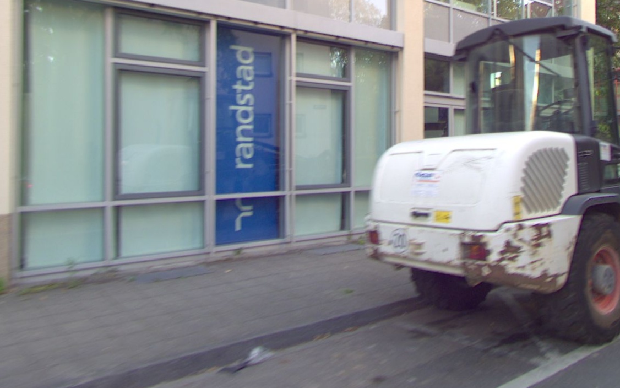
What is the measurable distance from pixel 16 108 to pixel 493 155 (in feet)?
15.7

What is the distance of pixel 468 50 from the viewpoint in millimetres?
5385

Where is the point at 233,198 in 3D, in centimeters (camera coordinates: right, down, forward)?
(-105, 5, 765)

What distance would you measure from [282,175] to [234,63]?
1699 mm

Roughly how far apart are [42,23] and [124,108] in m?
1.24

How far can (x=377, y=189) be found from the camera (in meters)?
4.82

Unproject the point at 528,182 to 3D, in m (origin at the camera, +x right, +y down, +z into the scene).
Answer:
(1.57, -0.08, 3.84)

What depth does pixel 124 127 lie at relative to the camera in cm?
667

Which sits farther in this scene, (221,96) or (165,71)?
(221,96)

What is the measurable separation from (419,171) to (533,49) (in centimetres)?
183

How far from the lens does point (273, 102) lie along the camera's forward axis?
7.93 metres

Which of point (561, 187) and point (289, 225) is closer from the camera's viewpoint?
point (561, 187)

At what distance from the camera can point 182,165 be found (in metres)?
7.15

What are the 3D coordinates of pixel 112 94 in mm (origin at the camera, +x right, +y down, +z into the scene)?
(-2288, -1114, 6386)

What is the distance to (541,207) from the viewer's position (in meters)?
3.95

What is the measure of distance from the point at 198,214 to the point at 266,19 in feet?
8.81

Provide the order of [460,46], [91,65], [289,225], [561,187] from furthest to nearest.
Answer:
[289,225]
[91,65]
[460,46]
[561,187]

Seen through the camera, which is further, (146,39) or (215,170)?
(215,170)

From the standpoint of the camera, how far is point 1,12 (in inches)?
216

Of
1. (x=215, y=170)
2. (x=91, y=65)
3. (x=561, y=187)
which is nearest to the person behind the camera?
(x=561, y=187)

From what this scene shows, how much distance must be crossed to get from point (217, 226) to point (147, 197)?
114 cm

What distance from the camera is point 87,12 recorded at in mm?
6341

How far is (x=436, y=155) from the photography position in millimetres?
4405
